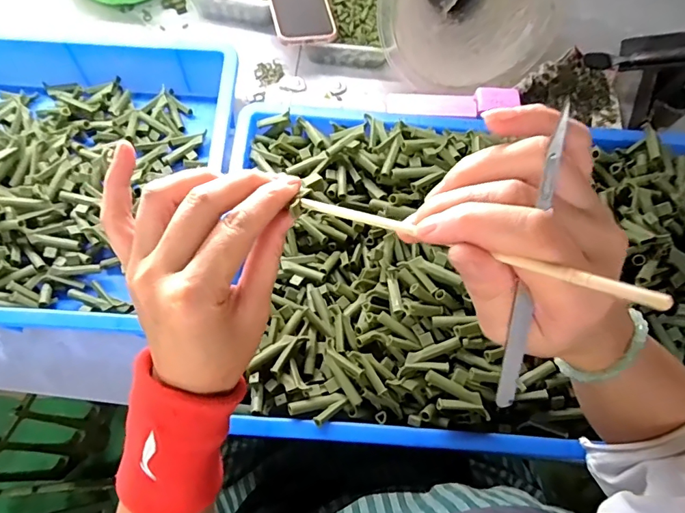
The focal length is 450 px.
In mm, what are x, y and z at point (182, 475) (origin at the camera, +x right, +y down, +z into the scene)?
(-95, 129, 252)

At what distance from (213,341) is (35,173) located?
1.464ft

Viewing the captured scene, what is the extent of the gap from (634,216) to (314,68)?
46.4 cm

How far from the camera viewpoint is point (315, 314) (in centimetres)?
44.8

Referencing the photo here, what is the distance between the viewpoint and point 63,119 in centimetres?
57.9

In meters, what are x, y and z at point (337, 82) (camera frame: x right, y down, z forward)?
(-0.009, -0.241, 0.665)

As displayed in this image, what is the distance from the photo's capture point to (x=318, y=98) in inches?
26.06

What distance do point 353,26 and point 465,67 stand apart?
6.94 inches

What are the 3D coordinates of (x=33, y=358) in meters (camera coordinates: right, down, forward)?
(-0.346, 0.116, 0.488)

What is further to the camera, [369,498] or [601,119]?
[601,119]

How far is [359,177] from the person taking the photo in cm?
53.2

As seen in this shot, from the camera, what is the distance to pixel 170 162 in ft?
1.90

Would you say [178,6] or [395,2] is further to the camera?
[178,6]

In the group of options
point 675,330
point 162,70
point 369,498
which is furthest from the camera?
point 162,70

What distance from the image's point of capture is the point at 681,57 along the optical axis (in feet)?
1.94

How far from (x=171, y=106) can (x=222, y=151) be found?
14.9 centimetres

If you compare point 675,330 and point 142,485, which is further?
point 675,330

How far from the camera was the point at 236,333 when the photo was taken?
0.24 metres

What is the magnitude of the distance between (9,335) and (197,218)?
0.42 meters

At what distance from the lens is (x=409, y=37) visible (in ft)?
2.10

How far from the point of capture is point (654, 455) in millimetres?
315

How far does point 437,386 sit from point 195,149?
0.41 metres

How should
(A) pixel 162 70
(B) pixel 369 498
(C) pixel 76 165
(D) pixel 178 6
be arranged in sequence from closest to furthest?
(B) pixel 369 498, (C) pixel 76 165, (A) pixel 162 70, (D) pixel 178 6
